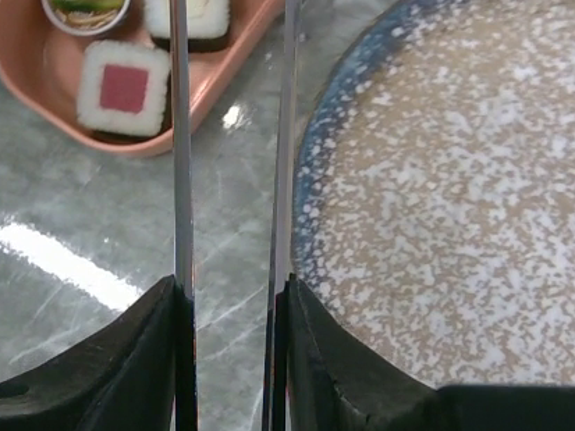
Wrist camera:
Operator: Using depth, how far is point [439, 312] from point [270, 159]?
Robot: ~11.6 centimetres
Operator: What's the depth of point [565, 29] in this frame?
Robot: ~28.7 centimetres
Operator: Give me the direct distance from point [121, 284] to point [134, 13].
Robot: ~13.7 centimetres
